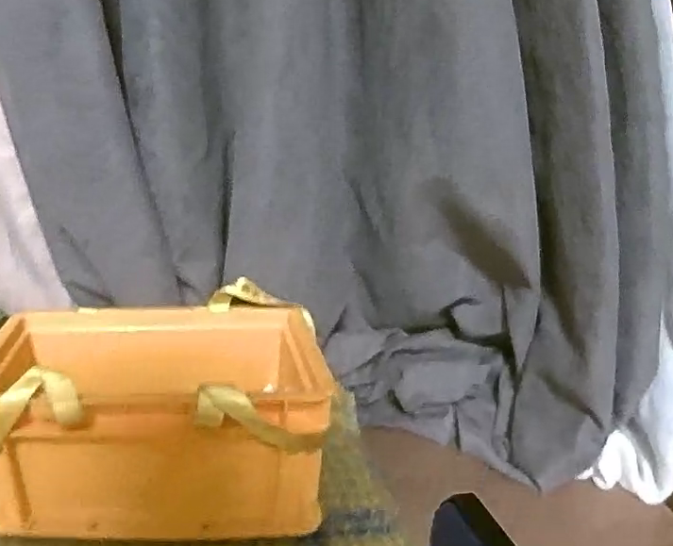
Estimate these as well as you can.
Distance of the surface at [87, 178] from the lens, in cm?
50.0
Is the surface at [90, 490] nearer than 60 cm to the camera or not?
yep
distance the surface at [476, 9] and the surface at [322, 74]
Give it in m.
0.156
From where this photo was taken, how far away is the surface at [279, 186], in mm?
539
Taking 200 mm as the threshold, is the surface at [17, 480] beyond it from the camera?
yep
